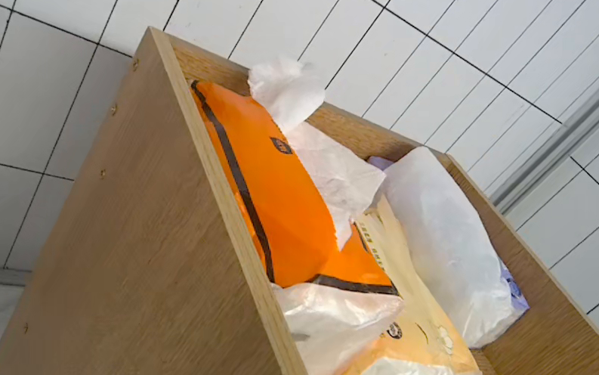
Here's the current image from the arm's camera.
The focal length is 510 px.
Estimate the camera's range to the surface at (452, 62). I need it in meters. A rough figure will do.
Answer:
0.69 m
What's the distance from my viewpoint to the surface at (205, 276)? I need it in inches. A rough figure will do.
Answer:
8 in
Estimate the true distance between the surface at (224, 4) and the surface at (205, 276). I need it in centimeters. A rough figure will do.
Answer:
36 cm
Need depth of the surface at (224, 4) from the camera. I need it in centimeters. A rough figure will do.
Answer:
50 cm
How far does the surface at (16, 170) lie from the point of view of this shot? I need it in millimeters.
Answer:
507 mm
